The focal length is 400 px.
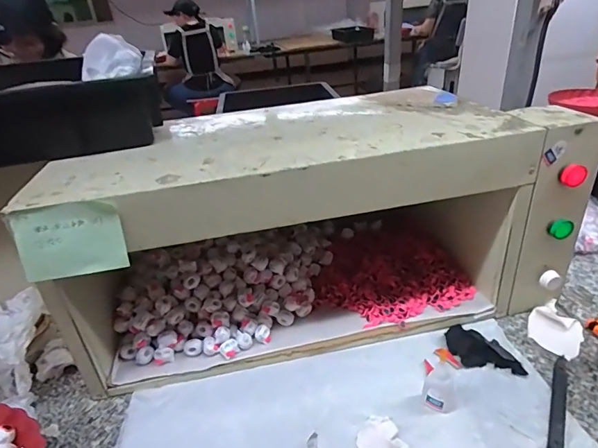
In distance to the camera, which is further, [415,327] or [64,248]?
[415,327]

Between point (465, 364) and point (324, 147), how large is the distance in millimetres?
337

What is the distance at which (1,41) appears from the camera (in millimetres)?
1122

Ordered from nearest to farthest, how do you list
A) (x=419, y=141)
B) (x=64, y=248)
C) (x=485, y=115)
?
(x=64, y=248)
(x=419, y=141)
(x=485, y=115)

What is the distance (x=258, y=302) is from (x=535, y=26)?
0.53 m

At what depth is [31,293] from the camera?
563 mm

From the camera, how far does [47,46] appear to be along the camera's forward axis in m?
1.18

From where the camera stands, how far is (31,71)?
650 millimetres

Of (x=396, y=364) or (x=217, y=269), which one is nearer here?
(x=396, y=364)

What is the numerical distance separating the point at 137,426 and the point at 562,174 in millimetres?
604

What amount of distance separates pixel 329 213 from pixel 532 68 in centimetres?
34.7

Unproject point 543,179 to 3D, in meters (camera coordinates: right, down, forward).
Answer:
(0.301, -0.055, 0.496)

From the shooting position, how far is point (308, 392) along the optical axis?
0.51m

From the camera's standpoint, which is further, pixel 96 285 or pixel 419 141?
pixel 96 285

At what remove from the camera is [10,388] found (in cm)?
53.7

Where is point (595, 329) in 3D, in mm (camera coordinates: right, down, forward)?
(415, 148, 564)

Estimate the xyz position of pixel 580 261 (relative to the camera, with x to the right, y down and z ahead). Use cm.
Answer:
(49.8, 6.6, 71.3)

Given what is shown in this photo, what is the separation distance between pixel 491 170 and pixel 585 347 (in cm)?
28.4

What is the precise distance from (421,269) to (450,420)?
253mm

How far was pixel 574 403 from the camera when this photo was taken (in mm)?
470

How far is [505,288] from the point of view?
22.80 inches

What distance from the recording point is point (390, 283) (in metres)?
0.65

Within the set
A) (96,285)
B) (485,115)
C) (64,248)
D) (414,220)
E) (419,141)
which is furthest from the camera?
(414,220)
